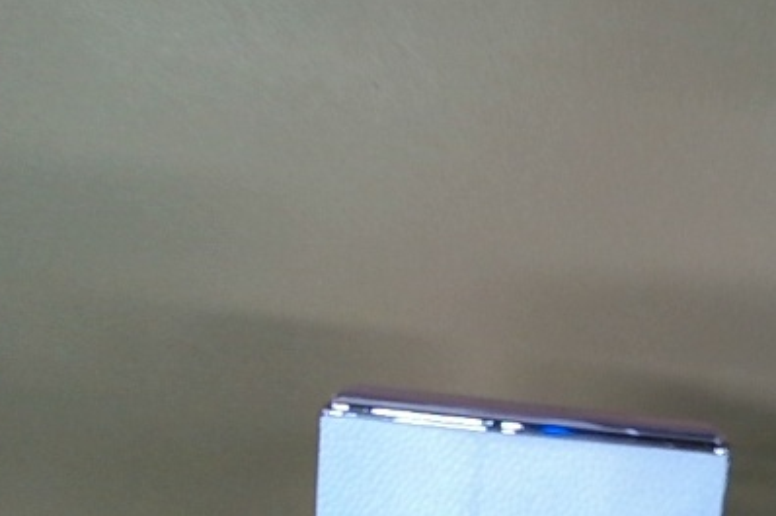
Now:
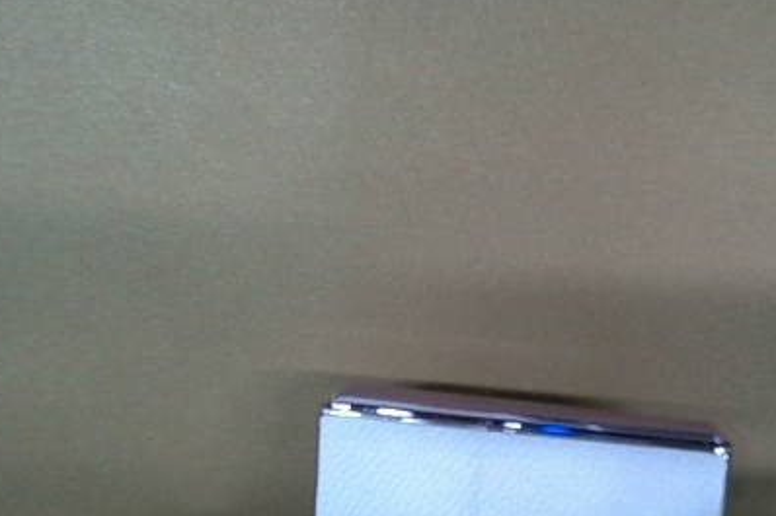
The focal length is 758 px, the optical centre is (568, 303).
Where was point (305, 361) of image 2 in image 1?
[560, 336]
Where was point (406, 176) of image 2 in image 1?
[632, 224]
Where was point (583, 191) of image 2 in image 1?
[741, 238]
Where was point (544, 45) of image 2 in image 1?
[724, 146]
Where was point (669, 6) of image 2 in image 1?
out of view
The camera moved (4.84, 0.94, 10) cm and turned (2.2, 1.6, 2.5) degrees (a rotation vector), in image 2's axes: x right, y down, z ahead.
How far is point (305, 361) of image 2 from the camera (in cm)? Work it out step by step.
In image 1: (560, 336)
Lens distortion: small
Without the rotation = (560, 336) rotated by (-2.2, -1.6, -2.5) degrees = (541, 366)
Disparity in x = 541 - 305 = 236 px
Pixels from centre = 541 - 568 = -27 px
Depth = (focal length × move right - pixels from centre × move ahead) / disparity = (758 × 4.84 - (-27) × 10) / 236 = (3668.72 - (-270)) / 236 = 3938.72 / 236 = 16.7 cm
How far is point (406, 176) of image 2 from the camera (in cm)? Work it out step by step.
In image 1: (632, 224)
Lens distortion: small
Without the rotation = (632, 224) rotated by (-2.2, -1.6, -2.5) degrees = (608, 251)
Disparity in x = 608 - 406 = 202 px
Pixels from centre = 608 - 568 = 40 px
Depth = (focal length × move right - pixels from centre × move ahead) / disparity = (758 × 4.84 - 40 × 10) / 202 = (3668.72 - 400) / 202 = 3268.72 / 202 = 16.2 cm
